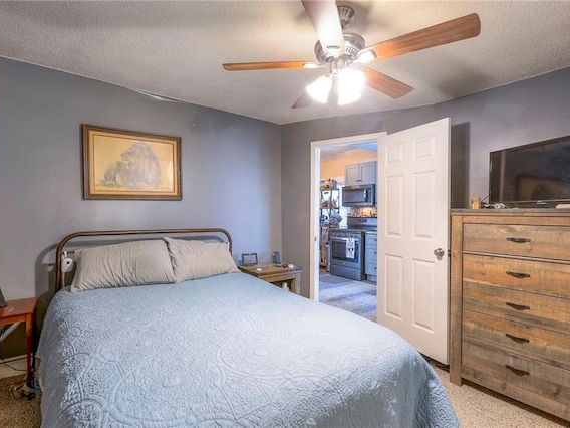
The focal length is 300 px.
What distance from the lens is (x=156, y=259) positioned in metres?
2.44

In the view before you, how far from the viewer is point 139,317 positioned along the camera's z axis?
1642 millimetres

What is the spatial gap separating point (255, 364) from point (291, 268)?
2.22 m

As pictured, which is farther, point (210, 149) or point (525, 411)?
point (210, 149)

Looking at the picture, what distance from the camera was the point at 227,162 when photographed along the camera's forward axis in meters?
3.40

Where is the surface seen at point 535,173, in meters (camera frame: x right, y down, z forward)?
(1.77, -0.29, 2.14)

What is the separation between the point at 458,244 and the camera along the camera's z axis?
228 cm

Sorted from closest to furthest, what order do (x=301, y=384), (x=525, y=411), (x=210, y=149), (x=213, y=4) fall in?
(x=301, y=384), (x=213, y=4), (x=525, y=411), (x=210, y=149)

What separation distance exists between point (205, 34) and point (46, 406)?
6.70 feet

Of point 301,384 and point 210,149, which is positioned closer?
point 301,384

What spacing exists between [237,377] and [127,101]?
2.68 m

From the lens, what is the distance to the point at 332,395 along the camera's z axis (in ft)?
3.47

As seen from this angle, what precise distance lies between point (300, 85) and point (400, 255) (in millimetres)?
1834

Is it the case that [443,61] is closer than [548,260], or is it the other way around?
[548,260]

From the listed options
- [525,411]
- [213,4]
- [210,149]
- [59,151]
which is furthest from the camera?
[210,149]

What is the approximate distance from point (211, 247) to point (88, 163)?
1286 millimetres

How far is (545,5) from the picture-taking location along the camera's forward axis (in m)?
1.60

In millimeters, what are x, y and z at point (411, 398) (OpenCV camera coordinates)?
(576, 837, 1366)

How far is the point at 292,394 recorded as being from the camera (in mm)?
994

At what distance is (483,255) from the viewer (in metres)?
2.15

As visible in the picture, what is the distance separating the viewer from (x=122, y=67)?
2.34 meters

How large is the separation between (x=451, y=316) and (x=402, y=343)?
1.16 meters

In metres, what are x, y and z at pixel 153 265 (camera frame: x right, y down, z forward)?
(-1.07, 0.42, 2.40)
